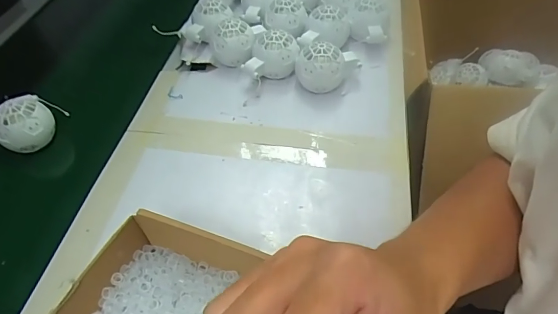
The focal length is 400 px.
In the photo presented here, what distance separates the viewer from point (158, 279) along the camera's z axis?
0.335 meters

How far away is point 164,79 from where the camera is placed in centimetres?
55.2

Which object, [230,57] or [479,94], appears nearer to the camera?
[479,94]

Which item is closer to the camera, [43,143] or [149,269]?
[149,269]

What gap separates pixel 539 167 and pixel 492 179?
0.063 meters

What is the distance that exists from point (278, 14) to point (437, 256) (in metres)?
0.439

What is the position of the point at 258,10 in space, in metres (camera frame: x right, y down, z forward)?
(-0.031, -0.216, 0.596)

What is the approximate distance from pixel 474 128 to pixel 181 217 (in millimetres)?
347

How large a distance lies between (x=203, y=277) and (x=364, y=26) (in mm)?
417

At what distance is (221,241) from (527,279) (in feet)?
0.732

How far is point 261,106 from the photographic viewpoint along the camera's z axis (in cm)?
50.9

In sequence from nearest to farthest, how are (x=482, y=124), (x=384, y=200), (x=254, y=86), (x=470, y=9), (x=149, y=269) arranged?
(x=149, y=269) → (x=384, y=200) → (x=482, y=124) → (x=254, y=86) → (x=470, y=9)

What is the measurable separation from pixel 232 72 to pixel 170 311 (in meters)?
0.337

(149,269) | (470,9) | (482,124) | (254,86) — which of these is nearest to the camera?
(149,269)

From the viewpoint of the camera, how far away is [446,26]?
0.812m

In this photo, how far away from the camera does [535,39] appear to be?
89.2 centimetres

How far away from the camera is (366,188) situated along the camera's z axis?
0.428 metres

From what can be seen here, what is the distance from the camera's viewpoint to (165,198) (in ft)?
1.391

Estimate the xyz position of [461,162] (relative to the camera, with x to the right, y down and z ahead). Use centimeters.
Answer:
(21.6, 0.7, 47.7)

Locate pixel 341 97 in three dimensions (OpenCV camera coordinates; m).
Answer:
(0.081, -0.077, 0.524)

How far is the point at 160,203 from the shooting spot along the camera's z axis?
419mm

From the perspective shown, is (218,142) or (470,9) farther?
(470,9)

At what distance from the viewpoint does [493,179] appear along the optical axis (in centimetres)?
32.3
